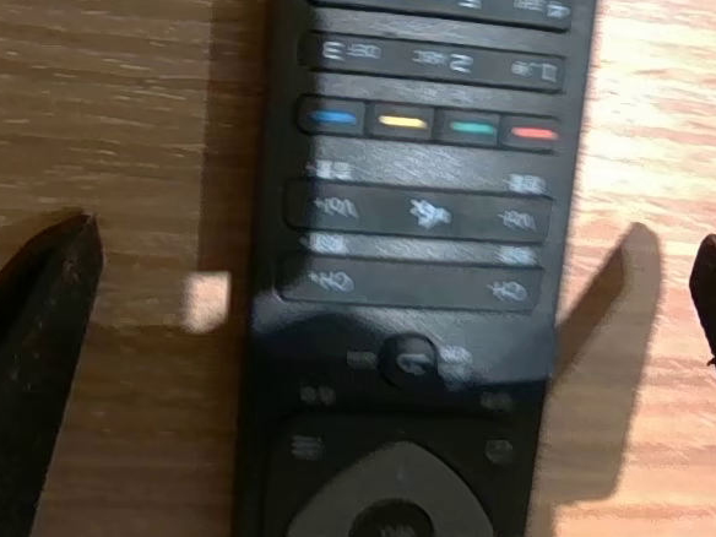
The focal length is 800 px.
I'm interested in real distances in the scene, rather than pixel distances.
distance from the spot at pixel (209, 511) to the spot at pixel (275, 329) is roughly 4.4cm
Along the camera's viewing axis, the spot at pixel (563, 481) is 15.2cm out.
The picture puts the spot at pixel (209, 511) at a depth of 13.9cm.
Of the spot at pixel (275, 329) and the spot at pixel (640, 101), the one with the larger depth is the spot at pixel (640, 101).
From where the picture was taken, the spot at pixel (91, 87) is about 12.7cm away.
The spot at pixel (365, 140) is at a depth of 11.4cm.
